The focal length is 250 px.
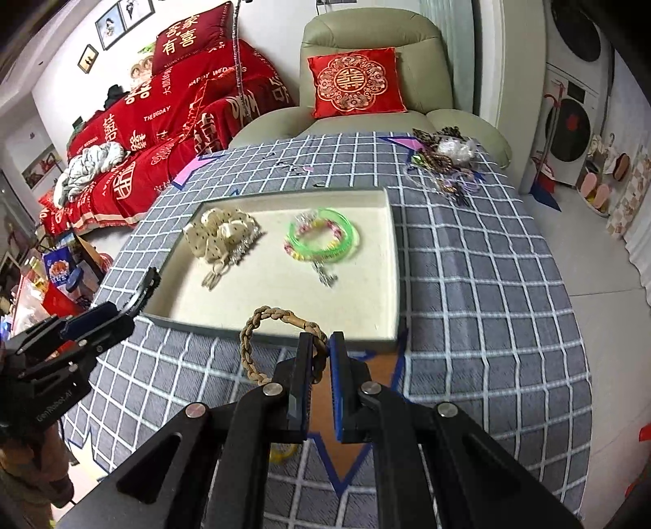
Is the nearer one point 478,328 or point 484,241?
point 478,328

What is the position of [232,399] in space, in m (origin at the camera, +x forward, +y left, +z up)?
(0.212, 0.084, -0.118)

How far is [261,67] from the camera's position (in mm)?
1150

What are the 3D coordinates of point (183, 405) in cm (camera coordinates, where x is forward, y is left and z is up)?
(21.3, 14.4, -13.6)

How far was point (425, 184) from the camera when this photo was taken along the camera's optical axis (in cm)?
36.0

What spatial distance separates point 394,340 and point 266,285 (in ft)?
0.519

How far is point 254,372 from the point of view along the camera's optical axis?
0.133 meters

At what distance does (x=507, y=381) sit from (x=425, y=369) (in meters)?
0.091

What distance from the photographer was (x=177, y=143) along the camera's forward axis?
103.2cm

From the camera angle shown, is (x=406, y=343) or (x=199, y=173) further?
(x=199, y=173)

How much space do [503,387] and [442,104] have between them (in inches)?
48.91

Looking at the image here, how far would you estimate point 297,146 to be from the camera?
510 millimetres

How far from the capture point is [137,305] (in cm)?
15.9

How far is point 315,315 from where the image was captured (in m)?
0.253

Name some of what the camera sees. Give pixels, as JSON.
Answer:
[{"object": "braided bracelet", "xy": [260, 337]}]

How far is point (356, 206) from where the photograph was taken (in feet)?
1.116

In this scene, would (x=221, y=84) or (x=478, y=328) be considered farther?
(x=221, y=84)

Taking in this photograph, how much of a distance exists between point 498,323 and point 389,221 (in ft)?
0.564
